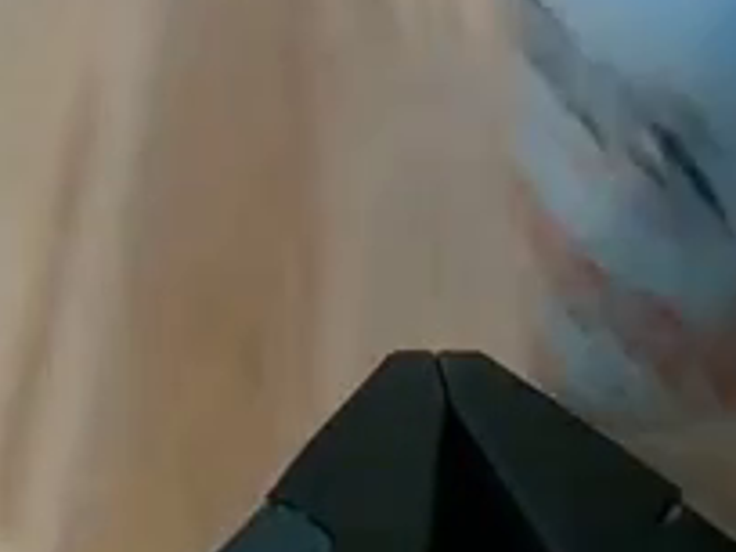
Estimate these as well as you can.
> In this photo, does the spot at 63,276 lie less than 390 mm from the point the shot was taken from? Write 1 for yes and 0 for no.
1
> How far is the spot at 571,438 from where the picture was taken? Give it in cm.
In this image, the depth of the spot at 571,438 is roughly 9 cm.
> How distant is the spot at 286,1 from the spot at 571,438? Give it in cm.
The distance separating the spot at 571,438 and the spot at 286,1 is roughly 16 cm.
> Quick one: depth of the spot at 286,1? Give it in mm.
The z-distance from the camera to the spot at 286,1 is 233 mm.
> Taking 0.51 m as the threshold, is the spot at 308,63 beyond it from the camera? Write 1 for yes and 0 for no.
0
